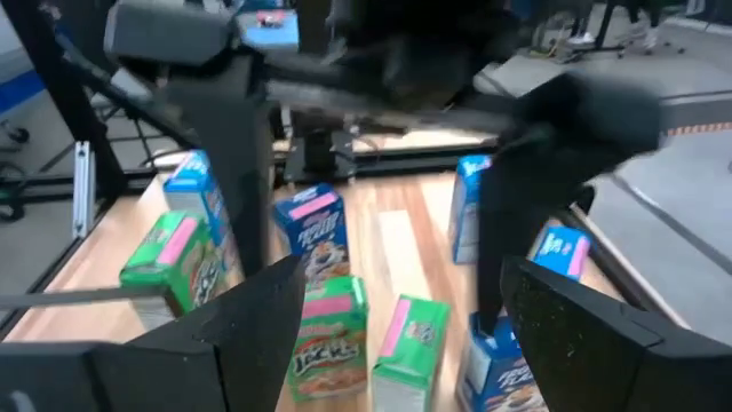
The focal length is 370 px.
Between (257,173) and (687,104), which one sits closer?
(257,173)

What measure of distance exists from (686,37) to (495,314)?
686.3cm

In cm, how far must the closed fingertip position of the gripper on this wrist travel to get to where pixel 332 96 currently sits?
6.6

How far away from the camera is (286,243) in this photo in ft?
1.327

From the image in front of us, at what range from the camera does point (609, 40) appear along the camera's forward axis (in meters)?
4.711

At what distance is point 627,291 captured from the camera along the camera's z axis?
1.425 feet

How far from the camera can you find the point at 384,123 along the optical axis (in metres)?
0.141

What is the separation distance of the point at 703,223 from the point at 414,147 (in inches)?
79.65

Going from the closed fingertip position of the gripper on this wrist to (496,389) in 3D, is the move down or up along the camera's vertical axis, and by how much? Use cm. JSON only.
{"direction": "down", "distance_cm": 12.1}

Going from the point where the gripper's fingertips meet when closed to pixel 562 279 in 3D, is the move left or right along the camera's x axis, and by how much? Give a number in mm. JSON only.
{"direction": "right", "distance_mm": 35}

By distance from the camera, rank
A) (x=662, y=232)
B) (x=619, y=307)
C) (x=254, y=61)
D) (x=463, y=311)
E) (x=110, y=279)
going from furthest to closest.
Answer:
(x=662, y=232)
(x=110, y=279)
(x=463, y=311)
(x=254, y=61)
(x=619, y=307)

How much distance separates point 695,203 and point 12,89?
3.999 meters

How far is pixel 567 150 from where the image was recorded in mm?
132

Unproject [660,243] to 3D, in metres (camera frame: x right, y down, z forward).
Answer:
(1.425, 0.173, 1.786)

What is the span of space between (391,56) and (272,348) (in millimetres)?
93

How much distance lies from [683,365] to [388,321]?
0.389m

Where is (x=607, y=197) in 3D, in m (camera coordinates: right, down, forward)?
(1.382, -0.061, 2.123)

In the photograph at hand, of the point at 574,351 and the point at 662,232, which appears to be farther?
the point at 662,232

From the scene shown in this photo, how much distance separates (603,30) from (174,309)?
585.3cm

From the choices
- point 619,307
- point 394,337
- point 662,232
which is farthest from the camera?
point 662,232

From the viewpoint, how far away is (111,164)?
62.1cm

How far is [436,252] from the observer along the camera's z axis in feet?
1.693

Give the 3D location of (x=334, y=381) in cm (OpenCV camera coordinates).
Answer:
(-3.3, 16.3, 34.3)

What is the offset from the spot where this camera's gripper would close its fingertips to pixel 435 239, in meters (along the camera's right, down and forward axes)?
(0.084, 0.028, 0.427)

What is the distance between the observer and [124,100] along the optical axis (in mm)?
570

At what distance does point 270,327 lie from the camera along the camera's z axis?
0.271 feet

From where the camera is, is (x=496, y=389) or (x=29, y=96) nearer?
(x=496, y=389)
